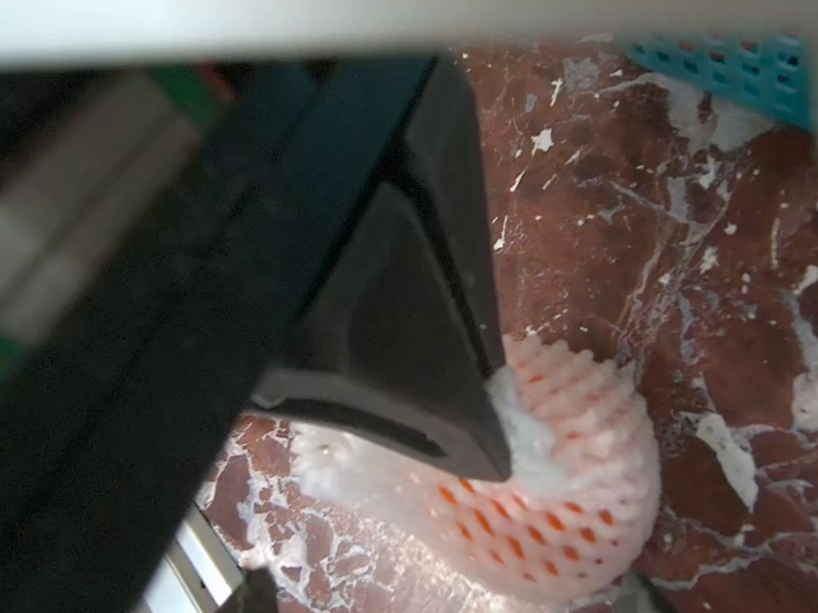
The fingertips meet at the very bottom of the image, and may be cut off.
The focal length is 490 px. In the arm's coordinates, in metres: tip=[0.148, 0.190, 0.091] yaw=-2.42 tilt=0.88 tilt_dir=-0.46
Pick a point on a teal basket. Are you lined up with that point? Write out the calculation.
Teal basket: at (746, 68)
Going straight down, the gripper lands at: (499, 568)
Gap right in the picture ≈ 0.078 m
Gap up in the picture ≈ 0.134 m
Picture right, in the arm's axes = (cos(yaw), sin(yaw)) = (cos(-2.42), sin(-2.42)) = (-0.751, -0.661)
Picture up, in the arm's axes = (-sin(yaw), cos(yaw)) = (0.661, -0.751)
Move = gap right × picture right + gap up × picture up = 0.078 × (-0.751, -0.661) + 0.134 × (0.661, -0.751) = (0.030, -0.152) m
Goal = tip + move = (0.148, 0.190) + (0.030, -0.152) = (0.178, 0.038) m
Distance to move = √(0.030² + (-0.152)²) = 0.155 m
Lined up (within 0.02 m)? 0.155 ≥ 0.02, so no
